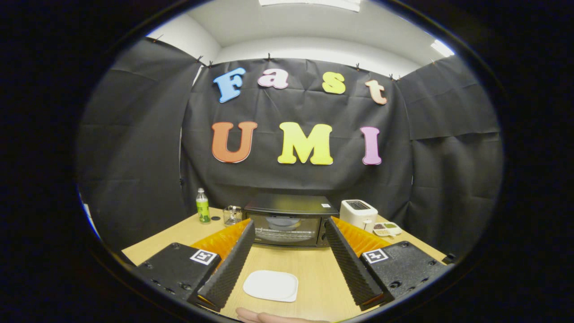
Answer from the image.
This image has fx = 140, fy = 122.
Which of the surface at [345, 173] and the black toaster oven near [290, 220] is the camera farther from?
The surface at [345, 173]
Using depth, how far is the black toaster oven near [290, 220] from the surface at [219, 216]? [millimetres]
489 millimetres
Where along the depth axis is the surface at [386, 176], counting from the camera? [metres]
0.871 metres
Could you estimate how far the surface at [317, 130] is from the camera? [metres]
0.914 metres
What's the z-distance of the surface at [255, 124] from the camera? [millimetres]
893 millimetres
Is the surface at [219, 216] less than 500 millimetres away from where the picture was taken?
No
